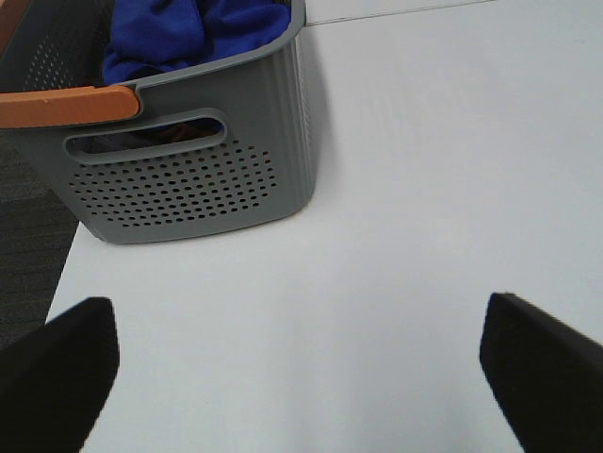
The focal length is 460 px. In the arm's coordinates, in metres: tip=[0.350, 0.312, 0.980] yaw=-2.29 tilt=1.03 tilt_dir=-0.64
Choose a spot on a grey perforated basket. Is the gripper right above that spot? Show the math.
Grey perforated basket: at (199, 180)
Spot straight below the gripper: below the picture
Gap right in the picture: about -0.104 m
Gap up in the picture: about 0.209 m
Picture right, in the arm's axes = (cos(yaw), sin(yaw)) = (cos(-2.29), sin(-2.29)) = (-0.659, -0.752)
Picture up, in the arm's axes = (-sin(yaw), cos(yaw)) = (0.752, -0.659)
Move = gap right * picture right + gap up * picture up = -0.104 * (-0.659, -0.752) + 0.209 * (0.752, -0.659) = (0.226, -0.060) m
Target = tip + move = (0.350, 0.312) + (0.226, -0.060) = (0.576, 0.252) m
Length of the move = sqrt(0.226^2 + (-0.060)^2) = 0.234 m
Lined up (within 0.02 m)? 0.234 >= 0.02, so no
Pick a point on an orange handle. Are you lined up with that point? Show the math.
Orange handle: at (66, 105)
Spot straight below the gripper: below the picture
Gap right in the picture: about -0.164 m
Gap up in the picture: about 0.194 m
Picture right, in the arm's axes = (cos(yaw), sin(yaw)) = (cos(-2.29), sin(-2.29)) = (-0.659, -0.752)
Picture up, in the arm's axes = (-sin(yaw), cos(yaw)) = (0.752, -0.659)
Move = gap right * picture right + gap up * picture up = -0.164 * (-0.659, -0.752) + 0.194 * (0.752, -0.659) = (0.254, -0.005) m
Target = tip + move = (0.350, 0.312) + (0.254, -0.005) = (0.604, 0.307) m
Length of the move = sqrt(0.254^2 + (-0.005)^2) = 0.254 m
Lined up (within 0.02 m)? 0.254 >= 0.02, so no
